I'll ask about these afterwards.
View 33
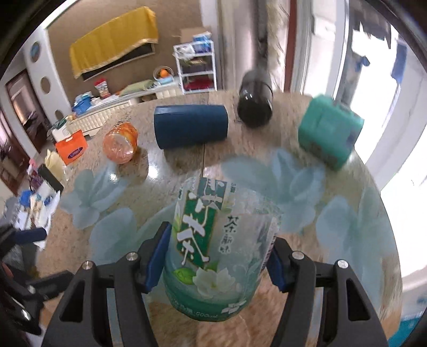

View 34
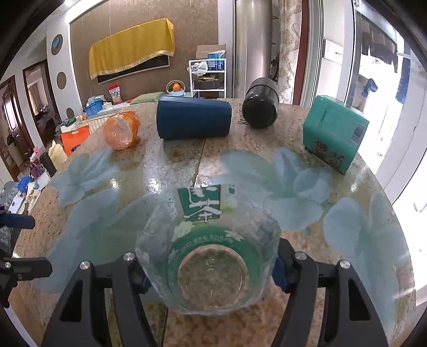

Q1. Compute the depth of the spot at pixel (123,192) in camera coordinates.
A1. Approximately 18.7 centimeters.

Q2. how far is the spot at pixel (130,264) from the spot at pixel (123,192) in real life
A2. Approximately 14.5 centimeters.

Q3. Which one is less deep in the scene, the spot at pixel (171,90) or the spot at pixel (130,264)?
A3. The spot at pixel (130,264).

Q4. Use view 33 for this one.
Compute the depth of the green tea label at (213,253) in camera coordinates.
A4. Approximately 7.0 centimeters.

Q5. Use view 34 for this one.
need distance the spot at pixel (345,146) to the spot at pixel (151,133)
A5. Approximately 32.6 centimeters.

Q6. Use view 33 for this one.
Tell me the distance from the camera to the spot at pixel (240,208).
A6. Approximately 7.4 centimeters.

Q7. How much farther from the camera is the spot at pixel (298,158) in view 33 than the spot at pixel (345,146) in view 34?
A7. 8.3 centimeters.

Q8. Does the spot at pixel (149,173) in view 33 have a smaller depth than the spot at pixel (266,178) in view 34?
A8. No.

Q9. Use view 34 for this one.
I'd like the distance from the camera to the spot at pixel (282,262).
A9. Approximately 7.0 centimeters.

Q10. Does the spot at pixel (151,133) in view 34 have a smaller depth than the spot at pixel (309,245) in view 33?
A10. No.

